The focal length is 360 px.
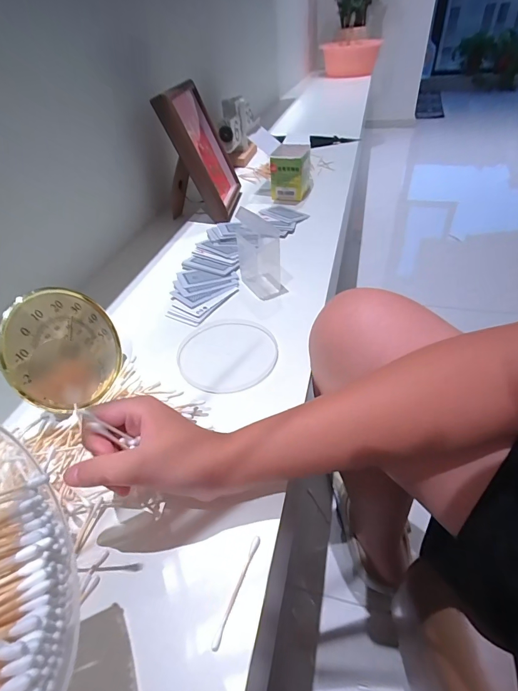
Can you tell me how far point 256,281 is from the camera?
1.745 ft

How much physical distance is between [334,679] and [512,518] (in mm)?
392

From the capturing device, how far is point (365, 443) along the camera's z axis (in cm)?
24.7

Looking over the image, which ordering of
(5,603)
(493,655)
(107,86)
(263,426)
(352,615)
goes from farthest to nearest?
(107,86) > (352,615) > (493,655) > (263,426) > (5,603)

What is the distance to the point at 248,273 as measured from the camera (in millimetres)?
539

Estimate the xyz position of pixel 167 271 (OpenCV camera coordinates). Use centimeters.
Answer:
(-15.2, -12.2, 59.7)

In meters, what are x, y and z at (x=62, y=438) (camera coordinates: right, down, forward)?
(-0.186, 0.088, 0.341)

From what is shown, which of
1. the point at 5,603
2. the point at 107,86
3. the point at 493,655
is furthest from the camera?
the point at 107,86

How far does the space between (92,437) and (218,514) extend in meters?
0.12

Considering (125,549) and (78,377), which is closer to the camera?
(125,549)

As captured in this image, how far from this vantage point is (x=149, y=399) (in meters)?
0.27

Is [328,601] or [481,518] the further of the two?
[328,601]

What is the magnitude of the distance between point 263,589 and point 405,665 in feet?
1.28

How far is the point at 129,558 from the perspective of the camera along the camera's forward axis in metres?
0.27

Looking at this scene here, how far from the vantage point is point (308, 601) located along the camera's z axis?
858mm

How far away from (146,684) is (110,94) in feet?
3.54

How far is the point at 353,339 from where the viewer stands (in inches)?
12.94

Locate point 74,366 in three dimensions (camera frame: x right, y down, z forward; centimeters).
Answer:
(-18.6, 2.1, 36.2)

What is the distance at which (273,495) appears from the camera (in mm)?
297

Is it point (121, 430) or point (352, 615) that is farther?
point (352, 615)

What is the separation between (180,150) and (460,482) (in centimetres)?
61.8

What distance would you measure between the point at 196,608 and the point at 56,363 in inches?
9.69

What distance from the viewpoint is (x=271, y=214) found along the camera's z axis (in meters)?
0.69
